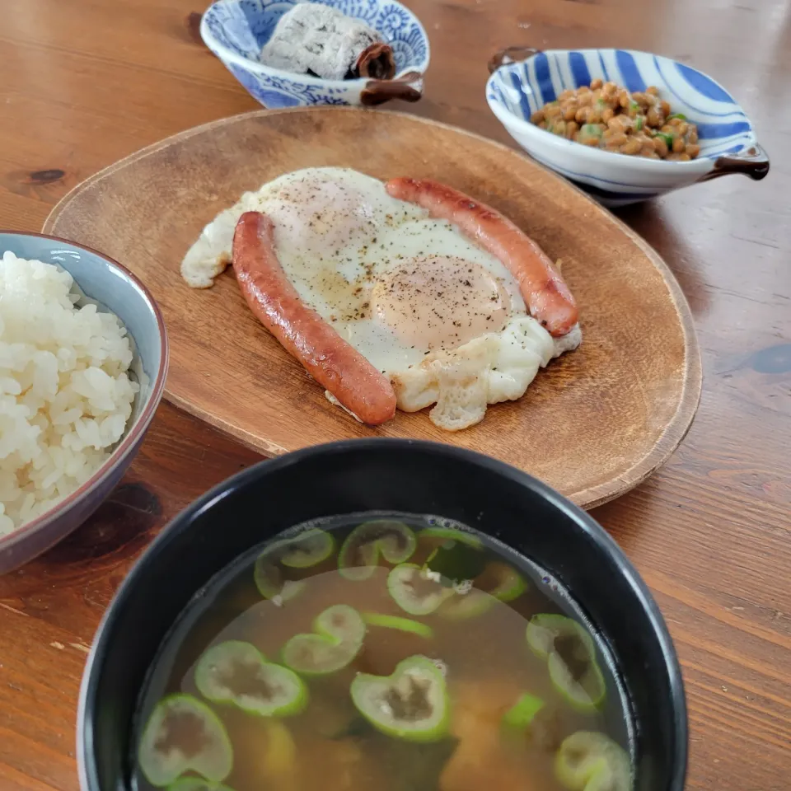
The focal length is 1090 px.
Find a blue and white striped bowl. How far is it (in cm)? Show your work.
Position in the image: (632, 74)
Endpoints: (486, 86), (765, 156)
Span in pixels = sqrt((765 - 486)**2 + (156 - 86)**2) = 288 px
Actual span ~ 12.8 cm
Distance from the camera = focal length * actual span / span in pixels = 1090 * 12.8 / 288 = 48.4 cm
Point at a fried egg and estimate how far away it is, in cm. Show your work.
Position in the image: (395, 289)
Endpoints: (244, 197), (534, 375)
Span in pixels = sqrt((534 - 244)**2 + (375 - 197)**2) = 340 px
Actual span ~ 13.4 cm
Distance from the camera = focal length * actual span / span in pixels = 1090 * 13.4 / 340 = 43.0 cm
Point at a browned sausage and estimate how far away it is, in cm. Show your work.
Position in the image: (306, 325)
Endpoints: (233, 235), (381, 421)
Span in pixels = sqrt((381 - 233)**2 + (421 - 235)**2) = 238 px
Actual span ~ 8.6 cm
Distance from the camera = focal length * actual span / span in pixels = 1090 * 8.6 / 238 = 39.4 cm
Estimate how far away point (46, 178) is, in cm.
46.1
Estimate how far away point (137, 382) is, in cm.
34.6
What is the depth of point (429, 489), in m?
0.293
